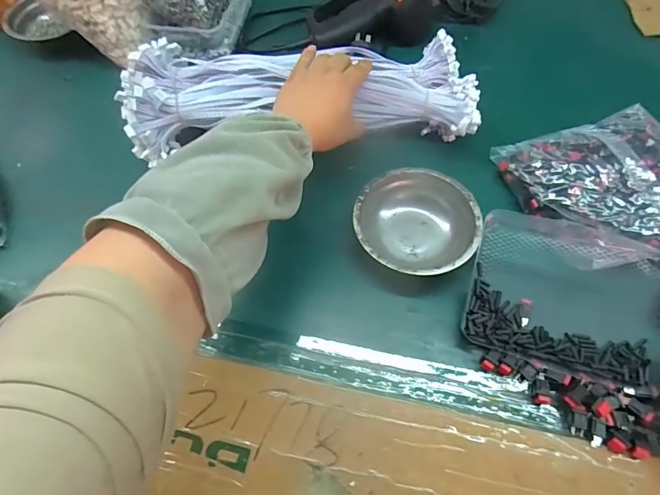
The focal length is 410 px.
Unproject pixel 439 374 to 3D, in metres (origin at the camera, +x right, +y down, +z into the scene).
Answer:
(0.102, 0.119, 0.385)

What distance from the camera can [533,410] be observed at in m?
0.366

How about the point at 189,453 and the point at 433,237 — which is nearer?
the point at 189,453

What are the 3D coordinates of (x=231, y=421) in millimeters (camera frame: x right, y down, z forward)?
(-87, 154, 365)

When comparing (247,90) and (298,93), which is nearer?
(298,93)

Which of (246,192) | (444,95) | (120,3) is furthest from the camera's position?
(120,3)

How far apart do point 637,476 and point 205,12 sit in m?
0.675

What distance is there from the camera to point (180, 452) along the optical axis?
354mm

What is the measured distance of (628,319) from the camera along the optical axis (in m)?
0.387

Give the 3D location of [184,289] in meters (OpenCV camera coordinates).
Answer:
(-0.085, 0.024, 0.241)

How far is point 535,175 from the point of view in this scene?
1.458 ft

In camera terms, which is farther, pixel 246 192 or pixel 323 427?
pixel 323 427

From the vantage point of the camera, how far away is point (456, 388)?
1.241 feet

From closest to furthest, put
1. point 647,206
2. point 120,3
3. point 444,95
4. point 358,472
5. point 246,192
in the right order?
point 246,192 → point 358,472 → point 647,206 → point 444,95 → point 120,3

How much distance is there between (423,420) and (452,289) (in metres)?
0.130

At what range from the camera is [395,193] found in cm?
44.9

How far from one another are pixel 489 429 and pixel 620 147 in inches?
12.88

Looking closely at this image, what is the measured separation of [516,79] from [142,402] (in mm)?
602

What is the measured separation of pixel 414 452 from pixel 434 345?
0.320 ft

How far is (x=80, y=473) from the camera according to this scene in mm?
170

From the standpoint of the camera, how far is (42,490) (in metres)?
0.158

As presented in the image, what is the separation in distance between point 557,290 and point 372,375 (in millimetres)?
199

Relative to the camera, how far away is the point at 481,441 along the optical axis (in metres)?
0.353
